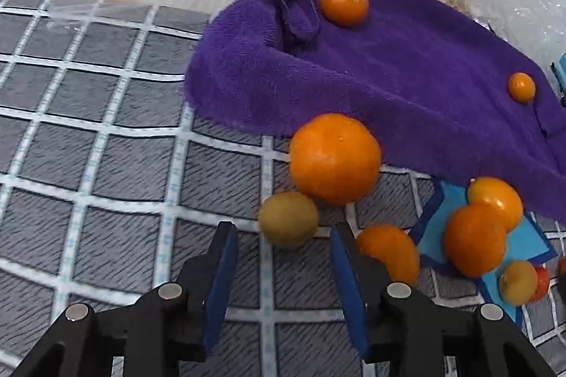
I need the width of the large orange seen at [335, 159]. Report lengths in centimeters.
Width-wise, the large orange seen at [335, 159] comes in at 4.2 centimeters.
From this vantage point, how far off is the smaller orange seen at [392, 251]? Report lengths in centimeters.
The depth of the smaller orange seen at [392, 251] is 11.6 centimeters.
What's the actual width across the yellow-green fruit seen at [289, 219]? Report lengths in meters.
A grasp on the yellow-green fruit seen at [289, 219] requires a jaw opening of about 0.024 meters.
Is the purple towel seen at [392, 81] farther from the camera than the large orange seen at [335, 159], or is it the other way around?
Depth comparison of the purple towel seen at [392, 81] and the large orange seen at [335, 159]: the farther is the purple towel.
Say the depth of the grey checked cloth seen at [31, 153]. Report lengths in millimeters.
Along the camera's viewing axis, the grey checked cloth seen at [31, 153] is 119 millimeters out.
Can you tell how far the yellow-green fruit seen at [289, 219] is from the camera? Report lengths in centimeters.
From where the picture was taken, the yellow-green fruit seen at [289, 219] is about 12.1 centimeters away.
